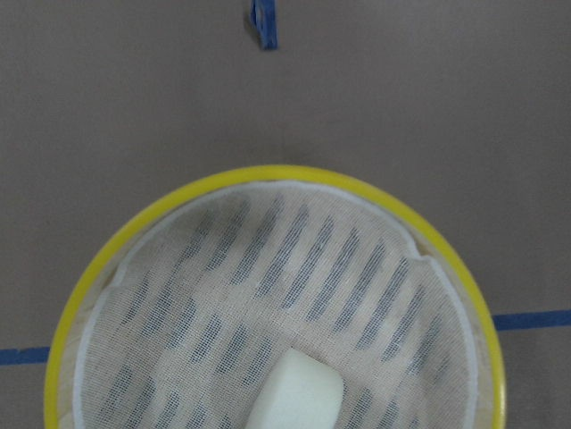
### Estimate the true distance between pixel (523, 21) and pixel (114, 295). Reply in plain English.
Roughly 0.290 m in a straight line.

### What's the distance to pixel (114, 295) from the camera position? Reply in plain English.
About 0.220 m.

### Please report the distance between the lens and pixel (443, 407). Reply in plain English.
Looks like 0.222 m.

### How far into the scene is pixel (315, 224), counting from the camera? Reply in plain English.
0.229 m or so.

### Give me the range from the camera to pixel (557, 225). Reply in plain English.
I'd estimate 0.253 m.

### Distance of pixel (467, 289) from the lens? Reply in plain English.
The depth is 0.197 m.

